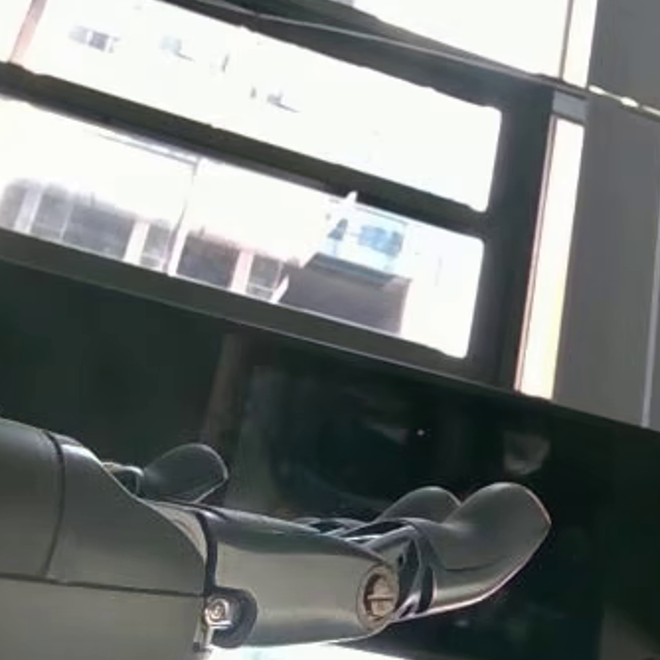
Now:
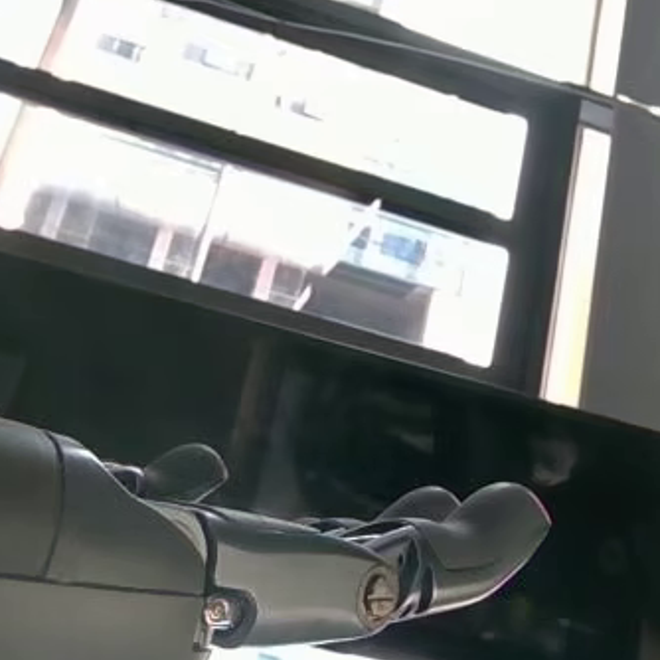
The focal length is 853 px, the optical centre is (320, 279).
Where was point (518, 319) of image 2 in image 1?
[493, 309]
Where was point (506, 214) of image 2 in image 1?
[481, 205]
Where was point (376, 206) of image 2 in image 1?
[352, 198]
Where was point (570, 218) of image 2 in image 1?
[543, 208]
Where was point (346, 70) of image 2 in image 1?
[321, 62]
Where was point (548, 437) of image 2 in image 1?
[522, 429]
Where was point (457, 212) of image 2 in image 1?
[433, 204]
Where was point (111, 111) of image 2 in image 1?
[85, 104]
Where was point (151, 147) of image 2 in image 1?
[125, 140]
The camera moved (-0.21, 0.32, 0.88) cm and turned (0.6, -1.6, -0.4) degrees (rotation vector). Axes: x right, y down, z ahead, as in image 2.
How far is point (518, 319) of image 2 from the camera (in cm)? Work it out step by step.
Match in image 1: (493, 309)
Lens distortion: small
With the camera's turn undone = (493, 309) rotated by (-0.6, 1.6, 0.4) degrees = (518, 319)
Shift in x = 518 − 518 = 0 px, too small to triangulate
Estimated depth ≈ 311.7 cm
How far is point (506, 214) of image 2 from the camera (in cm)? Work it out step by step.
Match in image 1: (481, 205)
Lens distortion: small
With the camera's turn undone = (481, 205) rotated by (-0.6, 1.6, 0.4) degrees = (506, 215)
Shift in y = 215 − 214 = 1 px, too small to triangulate
Estimated depth ≈ 324.5 cm
